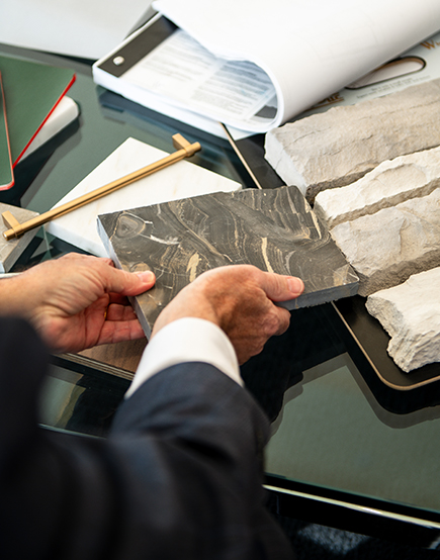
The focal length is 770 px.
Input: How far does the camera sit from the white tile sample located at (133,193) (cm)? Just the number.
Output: 66.3
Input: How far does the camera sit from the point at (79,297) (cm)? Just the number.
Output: 52.1
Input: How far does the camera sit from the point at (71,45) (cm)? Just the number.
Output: 81.9
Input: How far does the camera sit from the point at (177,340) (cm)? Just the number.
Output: 44.4
